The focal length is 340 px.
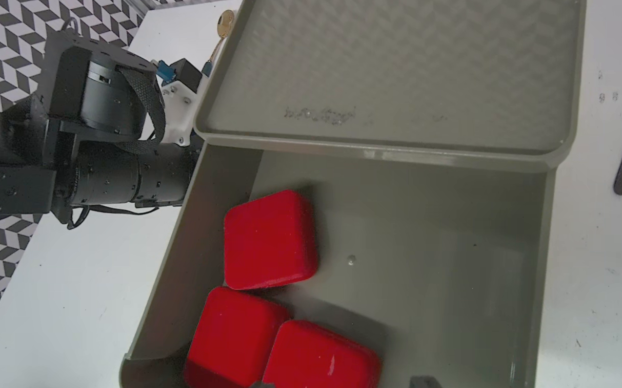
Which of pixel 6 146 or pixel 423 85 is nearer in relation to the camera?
pixel 423 85

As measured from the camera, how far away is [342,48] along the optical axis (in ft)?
0.622

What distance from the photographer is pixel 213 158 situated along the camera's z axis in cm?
22.1

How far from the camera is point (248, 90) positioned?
20.8 centimetres

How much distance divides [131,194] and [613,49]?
1.583ft

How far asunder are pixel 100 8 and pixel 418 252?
77.1 centimetres

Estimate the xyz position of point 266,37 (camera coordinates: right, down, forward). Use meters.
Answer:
(-0.027, -0.092, 0.217)

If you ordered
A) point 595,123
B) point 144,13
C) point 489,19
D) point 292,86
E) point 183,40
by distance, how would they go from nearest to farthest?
point 489,19, point 292,86, point 595,123, point 183,40, point 144,13

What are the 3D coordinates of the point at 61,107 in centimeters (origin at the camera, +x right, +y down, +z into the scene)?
(-17.8, -5.8, 25.0)

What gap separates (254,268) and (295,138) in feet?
0.263

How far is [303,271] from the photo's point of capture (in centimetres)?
20.4

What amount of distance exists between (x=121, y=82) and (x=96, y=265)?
0.358 meters

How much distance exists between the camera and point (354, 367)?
0.174 meters

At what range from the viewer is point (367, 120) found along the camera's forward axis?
0.549 ft

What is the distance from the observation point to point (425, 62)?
6.49 inches

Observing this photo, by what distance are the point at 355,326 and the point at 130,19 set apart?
2.578 ft

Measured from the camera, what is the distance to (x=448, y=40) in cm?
16.4

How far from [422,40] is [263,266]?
0.480 feet

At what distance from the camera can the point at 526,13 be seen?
15.2 centimetres

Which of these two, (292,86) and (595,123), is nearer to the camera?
(292,86)

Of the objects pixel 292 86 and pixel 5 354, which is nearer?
pixel 292 86

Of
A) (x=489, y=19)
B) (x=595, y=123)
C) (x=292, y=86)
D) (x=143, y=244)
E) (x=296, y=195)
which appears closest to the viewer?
(x=489, y=19)

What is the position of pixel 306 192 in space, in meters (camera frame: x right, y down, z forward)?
(-0.002, 0.000, 0.233)
